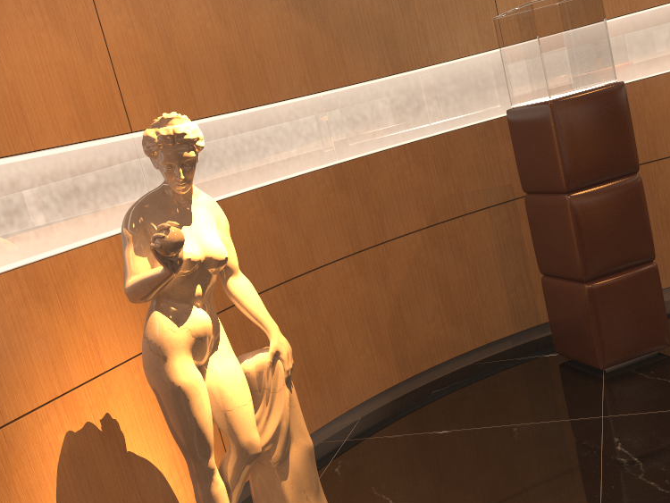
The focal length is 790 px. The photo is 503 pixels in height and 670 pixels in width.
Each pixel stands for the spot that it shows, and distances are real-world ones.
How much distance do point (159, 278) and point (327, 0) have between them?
2.50m

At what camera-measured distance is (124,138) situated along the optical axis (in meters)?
3.45

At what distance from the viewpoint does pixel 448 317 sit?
193 inches

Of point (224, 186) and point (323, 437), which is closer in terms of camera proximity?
point (224, 186)

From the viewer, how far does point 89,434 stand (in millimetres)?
3049

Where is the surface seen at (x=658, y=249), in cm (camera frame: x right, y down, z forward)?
(209, -1, 525)

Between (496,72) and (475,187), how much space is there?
704 mm

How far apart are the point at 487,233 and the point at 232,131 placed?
1.83 metres

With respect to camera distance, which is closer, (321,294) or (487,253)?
(321,294)

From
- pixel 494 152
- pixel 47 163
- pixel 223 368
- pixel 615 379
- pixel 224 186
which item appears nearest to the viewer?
pixel 223 368

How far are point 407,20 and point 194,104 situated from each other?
155 cm

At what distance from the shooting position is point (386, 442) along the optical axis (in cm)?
415

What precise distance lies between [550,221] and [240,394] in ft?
7.38

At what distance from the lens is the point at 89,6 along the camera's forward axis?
3381 mm

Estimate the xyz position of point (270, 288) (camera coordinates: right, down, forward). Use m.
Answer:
(-0.34, 0.19, 4.11)

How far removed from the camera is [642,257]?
14.2 ft

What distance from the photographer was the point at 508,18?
14.1ft

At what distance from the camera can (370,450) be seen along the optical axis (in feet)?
13.4

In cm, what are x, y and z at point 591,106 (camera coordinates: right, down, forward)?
(131, -74, 417)

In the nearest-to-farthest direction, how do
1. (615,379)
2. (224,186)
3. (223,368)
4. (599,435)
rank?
(223,368) → (599,435) → (224,186) → (615,379)

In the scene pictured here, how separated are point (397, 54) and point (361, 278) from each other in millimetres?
1328

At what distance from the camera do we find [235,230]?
13.0ft

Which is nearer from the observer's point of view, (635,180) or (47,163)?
(47,163)
